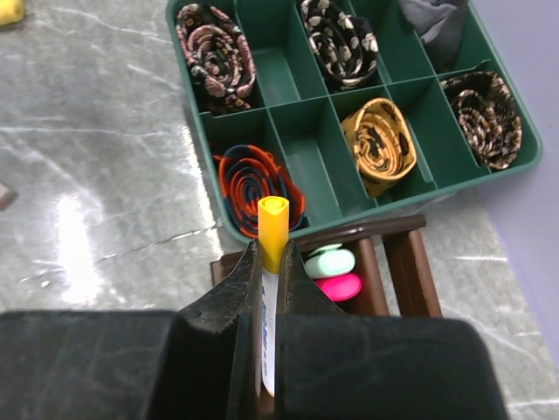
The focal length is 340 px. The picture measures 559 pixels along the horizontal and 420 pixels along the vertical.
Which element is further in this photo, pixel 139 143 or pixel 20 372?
pixel 139 143

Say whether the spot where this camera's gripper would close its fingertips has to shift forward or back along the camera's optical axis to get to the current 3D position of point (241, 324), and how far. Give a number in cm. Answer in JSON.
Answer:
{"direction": "back", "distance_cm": 8.4}

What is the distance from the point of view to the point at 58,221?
0.310 m

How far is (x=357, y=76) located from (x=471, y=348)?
1.079ft

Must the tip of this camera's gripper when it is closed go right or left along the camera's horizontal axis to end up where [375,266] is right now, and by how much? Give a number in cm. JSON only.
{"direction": "right", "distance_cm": 6.0}

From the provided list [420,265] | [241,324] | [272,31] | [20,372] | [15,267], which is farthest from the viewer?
[272,31]

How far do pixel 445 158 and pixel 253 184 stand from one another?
20.0 cm

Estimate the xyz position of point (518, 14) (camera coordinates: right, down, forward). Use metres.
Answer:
(0.216, -0.180, 0.316)

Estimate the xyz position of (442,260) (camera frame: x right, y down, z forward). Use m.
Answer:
(0.167, 0.056, 0.365)

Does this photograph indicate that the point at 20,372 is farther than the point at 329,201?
No

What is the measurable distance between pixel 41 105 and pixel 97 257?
165 millimetres

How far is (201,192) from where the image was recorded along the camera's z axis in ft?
1.114

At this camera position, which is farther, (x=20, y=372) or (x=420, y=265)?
(x=420, y=265)

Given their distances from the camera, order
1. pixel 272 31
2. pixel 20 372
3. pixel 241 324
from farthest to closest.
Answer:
pixel 272 31, pixel 241 324, pixel 20 372

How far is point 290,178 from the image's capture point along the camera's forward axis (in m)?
0.286

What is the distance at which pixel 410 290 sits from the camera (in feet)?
0.737

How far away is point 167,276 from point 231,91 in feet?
0.577

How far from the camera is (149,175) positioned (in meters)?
0.335

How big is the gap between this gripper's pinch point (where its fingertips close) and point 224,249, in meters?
0.189

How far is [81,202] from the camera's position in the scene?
0.318m

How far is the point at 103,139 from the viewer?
1.106ft

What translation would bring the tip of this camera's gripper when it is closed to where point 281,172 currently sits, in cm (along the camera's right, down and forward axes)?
(0.2, -4.9, 14.6)

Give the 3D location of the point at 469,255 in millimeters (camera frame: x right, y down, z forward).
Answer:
(200, 51, 372)

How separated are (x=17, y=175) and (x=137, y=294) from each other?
0.518 feet

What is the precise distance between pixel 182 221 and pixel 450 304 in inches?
11.18

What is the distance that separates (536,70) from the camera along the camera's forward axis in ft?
1.023

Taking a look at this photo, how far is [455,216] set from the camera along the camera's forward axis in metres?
0.382
